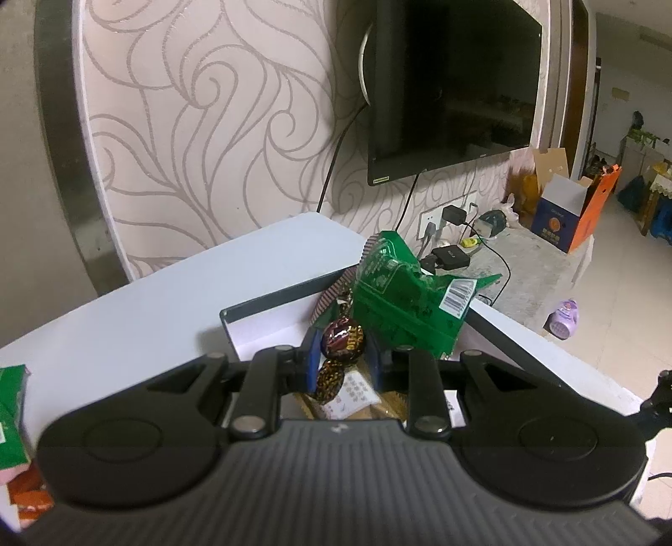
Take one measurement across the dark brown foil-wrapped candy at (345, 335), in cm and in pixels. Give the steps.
Physical size ≈ 2.2 cm
Opposite edges: (338, 361), (350, 318)
Size in pixels = √((350 - 338)² + (361 - 318)²) = 45 px
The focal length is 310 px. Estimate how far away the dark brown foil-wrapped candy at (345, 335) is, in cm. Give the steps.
Distance from the camera = focal length · physical size / size in pixels = 310 · 2.2 / 45 = 15.2 cm
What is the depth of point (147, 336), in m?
0.248
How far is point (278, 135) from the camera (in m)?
0.492
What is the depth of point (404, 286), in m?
0.199
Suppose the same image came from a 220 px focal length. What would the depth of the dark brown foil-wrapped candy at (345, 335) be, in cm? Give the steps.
Distance from the camera = focal length · physical size / size in pixels = 220 · 2.2 / 45 = 10.8 cm
